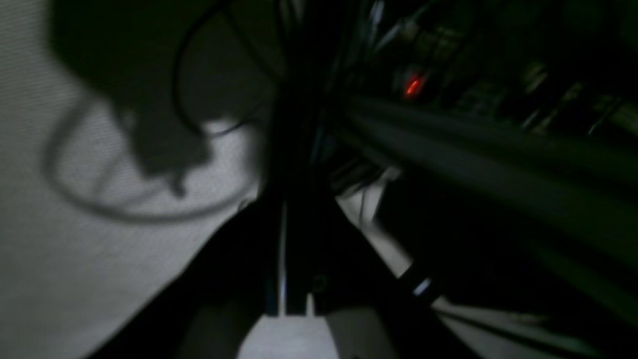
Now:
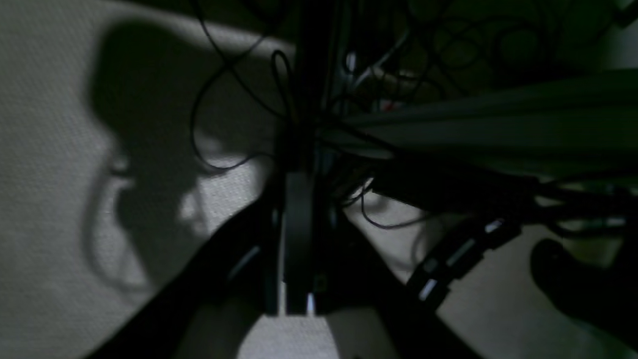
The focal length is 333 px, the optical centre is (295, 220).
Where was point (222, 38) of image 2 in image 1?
out of view
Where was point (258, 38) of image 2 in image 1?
out of view
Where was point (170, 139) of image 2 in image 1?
[147, 93]
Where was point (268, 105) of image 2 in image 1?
[270, 62]
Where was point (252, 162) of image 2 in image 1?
[244, 130]
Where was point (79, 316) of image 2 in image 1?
[44, 281]
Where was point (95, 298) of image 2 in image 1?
[61, 264]
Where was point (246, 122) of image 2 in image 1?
[241, 81]
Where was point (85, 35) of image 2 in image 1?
out of view
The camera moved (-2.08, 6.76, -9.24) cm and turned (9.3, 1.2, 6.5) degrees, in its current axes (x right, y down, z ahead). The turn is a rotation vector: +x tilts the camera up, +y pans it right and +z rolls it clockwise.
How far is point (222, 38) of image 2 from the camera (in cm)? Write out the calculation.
Same point in image 1: out of view, so can't triangulate
Depth by eye ≈ 59.4 cm
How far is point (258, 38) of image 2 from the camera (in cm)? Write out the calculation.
Same point in image 1: out of view, so can't triangulate
Depth by eye ≈ 60.6 cm
